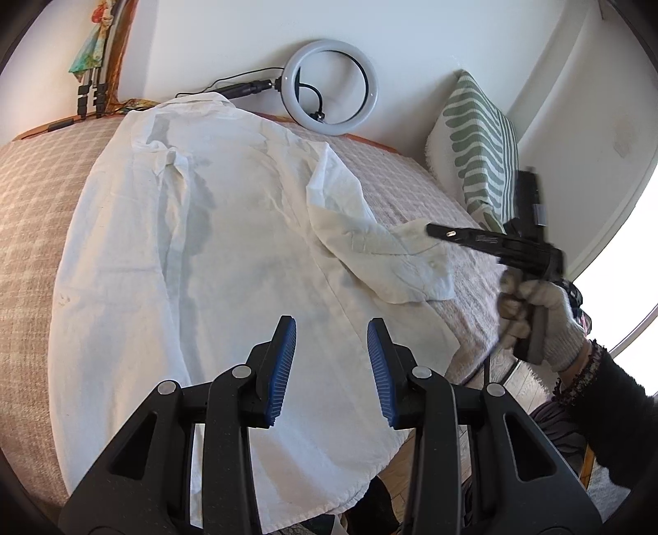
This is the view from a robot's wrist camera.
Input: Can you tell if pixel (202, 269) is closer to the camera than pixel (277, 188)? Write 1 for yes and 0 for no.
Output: 1
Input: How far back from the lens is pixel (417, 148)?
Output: From the viewpoint of this photo, pixel (417, 148) is 84.4 cm away.
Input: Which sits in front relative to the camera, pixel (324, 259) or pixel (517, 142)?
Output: For pixel (324, 259) versus pixel (517, 142), closer to the camera is pixel (324, 259).
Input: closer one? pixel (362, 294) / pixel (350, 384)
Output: In the comparison between pixel (362, 294) and pixel (350, 384), the closer to the camera is pixel (350, 384).
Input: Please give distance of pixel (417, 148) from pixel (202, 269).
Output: Measured point to point, pixel (417, 148) and pixel (202, 269) are 89.1 cm apart.
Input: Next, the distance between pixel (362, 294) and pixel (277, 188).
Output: The actual distance between pixel (362, 294) and pixel (277, 188) is close to 16.3 cm.
